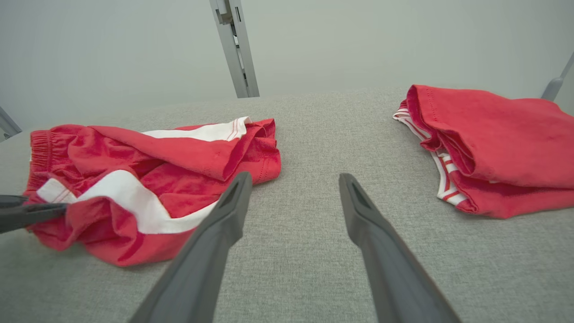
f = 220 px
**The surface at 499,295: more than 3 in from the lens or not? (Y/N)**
Y

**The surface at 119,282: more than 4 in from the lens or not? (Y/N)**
Y

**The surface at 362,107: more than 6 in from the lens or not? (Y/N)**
Y

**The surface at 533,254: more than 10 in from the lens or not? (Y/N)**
N

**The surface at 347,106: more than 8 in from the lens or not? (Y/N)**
Y

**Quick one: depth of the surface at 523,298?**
13.0 cm

